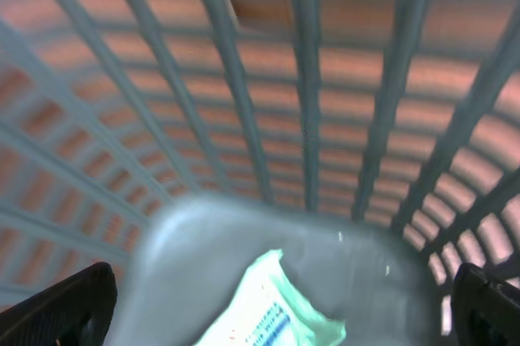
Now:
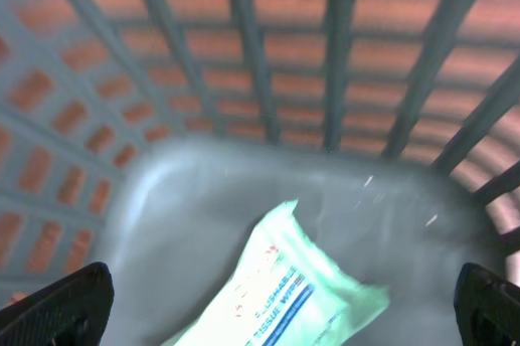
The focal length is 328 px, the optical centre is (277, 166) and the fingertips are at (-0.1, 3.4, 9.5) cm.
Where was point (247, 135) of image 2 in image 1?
[247, 194]
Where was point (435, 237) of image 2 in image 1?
[388, 284]
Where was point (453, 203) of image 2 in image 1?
[403, 258]
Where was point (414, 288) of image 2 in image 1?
[370, 323]
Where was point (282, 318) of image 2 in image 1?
[265, 342]
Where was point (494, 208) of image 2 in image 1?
[433, 265]
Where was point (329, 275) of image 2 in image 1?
[303, 309]
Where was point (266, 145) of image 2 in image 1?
[261, 203]
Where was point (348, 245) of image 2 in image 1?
[320, 287]
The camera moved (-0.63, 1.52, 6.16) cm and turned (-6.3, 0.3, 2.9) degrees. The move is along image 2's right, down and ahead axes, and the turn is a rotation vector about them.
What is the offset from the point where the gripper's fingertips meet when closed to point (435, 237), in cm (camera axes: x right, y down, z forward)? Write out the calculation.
Same point in image 1: (388, 284)
Lens distortion: small
Corrected for the turn = (388, 284) rotated by (6.3, -0.3, -2.9) degrees = (387, 239)
Shift in x = 387 - 435 = -48 px
Pixels from centre = 387 - 277 = 110 px
Depth = (focal length * move right - pixels from centre * move ahead) / shift = (328 * (-0.63) - 110 * 6.16) / (-48) = (-206.64 - 677.6) / (-48) = -884.24 / (-48) = 18.4 cm
Right of the camera = (x - centre x) * depth / focal length = (435 - 277) * 18.4 / 328 = 8.9 cm
Down from the camera = (y - centre y) * depth / focal length = (237 - 166) * 18.4 / 328 = 4.0 cm
Offset = (right, down, depth) - fingertips = (8.9, 4.0, 18.4) - (-0.1, 3.4, 9.5) = (9.0, 0.6, 8.9) cm
Between the fingers? no
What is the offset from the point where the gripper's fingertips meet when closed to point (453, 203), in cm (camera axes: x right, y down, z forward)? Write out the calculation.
Same point in image 1: (403, 258)
Lens distortion: small
Corrected for the turn = (403, 258) rotated by (6.3, -0.3, -2.9) degrees = (402, 214)
Shift in x = 402 - 453 = -51 px
Pixels from centre = 402 - 277 = 125 px
Depth = (focal length * move right - pixels from centre * move ahead) / shift = (328 * (-0.63) - 125 * 6.16) / (-51) = (-206.64 - 770) / (-51) = -976.64 / (-51) = 19.1 cm
Right of the camera = (x - centre x) * depth / focal length = (453 - 277) * 19.1 / 328 = 10.2 cm
Down from the camera = (y - centre y) * depth / focal length = (203 - 166) * 19.1 / 328 = 2.2 cm
Offset = (right, down, depth) - fingertips = (10.2, 2.2, 19.1) - (-0.1, 3.4, 9.5) = (10.3, -1.2, 9.6) cm
Between the fingers? no
